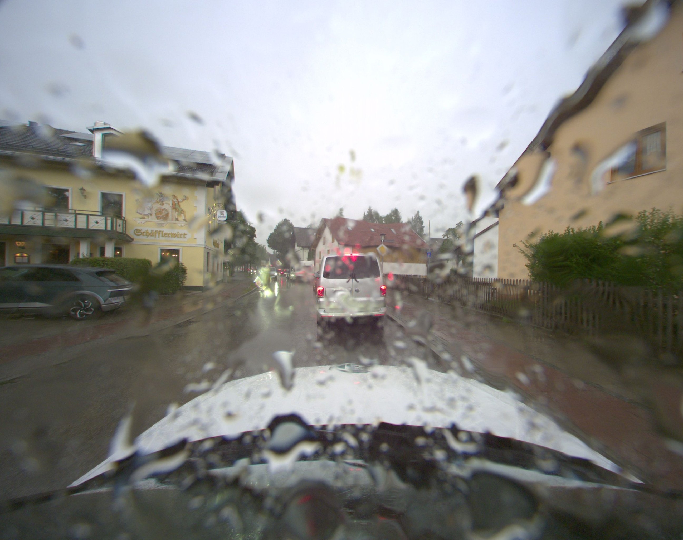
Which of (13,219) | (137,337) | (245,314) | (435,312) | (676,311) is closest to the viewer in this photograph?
(676,311)

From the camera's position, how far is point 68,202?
13.7 m

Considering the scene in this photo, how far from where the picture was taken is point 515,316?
6.43 m

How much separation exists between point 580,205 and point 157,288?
65.3 feet

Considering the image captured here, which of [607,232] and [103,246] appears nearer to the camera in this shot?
[607,232]

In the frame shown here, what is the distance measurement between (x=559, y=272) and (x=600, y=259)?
2.65 ft

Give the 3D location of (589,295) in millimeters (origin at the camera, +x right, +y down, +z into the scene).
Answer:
(4443, 493, 4668)

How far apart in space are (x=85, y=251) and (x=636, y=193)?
21.8 meters

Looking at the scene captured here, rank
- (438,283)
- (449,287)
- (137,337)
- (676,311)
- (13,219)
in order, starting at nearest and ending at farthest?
1. (676,311)
2. (137,337)
3. (449,287)
4. (438,283)
5. (13,219)

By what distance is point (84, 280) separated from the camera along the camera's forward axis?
25.4ft

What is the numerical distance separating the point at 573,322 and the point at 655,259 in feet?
5.31

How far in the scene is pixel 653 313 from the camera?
3.68 m

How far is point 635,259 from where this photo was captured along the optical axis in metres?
3.99

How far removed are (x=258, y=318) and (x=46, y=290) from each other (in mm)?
5992

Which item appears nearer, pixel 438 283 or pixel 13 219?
pixel 438 283

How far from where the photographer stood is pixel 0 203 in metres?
12.8

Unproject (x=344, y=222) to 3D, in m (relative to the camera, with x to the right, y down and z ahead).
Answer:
(-0.28, -7.21, 40.72)

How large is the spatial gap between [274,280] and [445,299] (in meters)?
30.9

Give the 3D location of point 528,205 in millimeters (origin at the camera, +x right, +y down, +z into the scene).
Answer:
(6914, -2354, 9695)

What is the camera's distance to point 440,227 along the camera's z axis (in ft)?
89.1

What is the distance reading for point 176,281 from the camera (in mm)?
13719

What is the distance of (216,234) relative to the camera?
21503mm
